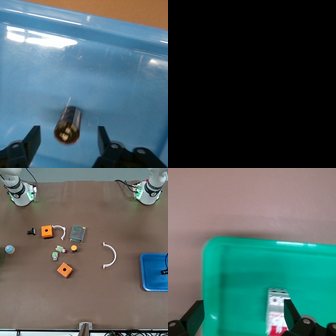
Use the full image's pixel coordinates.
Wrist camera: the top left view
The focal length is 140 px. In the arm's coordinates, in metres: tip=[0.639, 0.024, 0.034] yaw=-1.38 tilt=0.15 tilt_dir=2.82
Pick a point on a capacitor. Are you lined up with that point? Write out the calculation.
Capacitor: pixel (67, 125)
Where the gripper would land: (68, 136)
Gap right in the picture ≈ 0.001 m
Gap up in the picture ≈ 0.021 m
Picture right, in the arm's axes = (cos(yaw), sin(yaw)) = (cos(-1.38), sin(-1.38)) = (0.190, -0.982)
Picture up, in the arm's axes = (-sin(yaw), cos(yaw)) = (0.982, 0.190)
Move = gap right · picture right + gap up · picture up = 0.001 · (0.190, -0.982) + 0.021 · (0.982, 0.190) = (0.021, 0.003) m
New position = tip + move = (0.639, 0.024) + (0.021, 0.003) = (0.660, 0.027) m
Distance to move = √(0.021² + 0.003²) = 0.021 m
Lined up (within 0.02 m)? 0.021 ≥ 0.02, so no
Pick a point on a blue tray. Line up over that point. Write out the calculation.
Blue tray: pixel (121, 69)
Where the gripper would land: (68, 136)
Gap right in the picture ≈ 0.068 m
Gap up in the picture ≈ 0.077 m
Picture right, in the arm's axes = (cos(yaw), sin(yaw)) = (cos(-1.38), sin(-1.38)) = (0.190, -0.982)
Picture up, in the arm's axes = (-sin(yaw), cos(yaw)) = (0.982, 0.190)
Move = gap right · picture right + gap up · picture up = 0.068 · (0.190, -0.982) + 0.077 · (0.982, 0.190) = (0.089, -0.052) m
New position = tip + move = (0.639, 0.024) + (0.089, -0.052) = (0.728, -0.028) m
Distance to move = √(0.089² + (-0.052)²) = 0.103 m
Lined up already (within 0.02 m)? 0.103 ≥ 0.02, so no
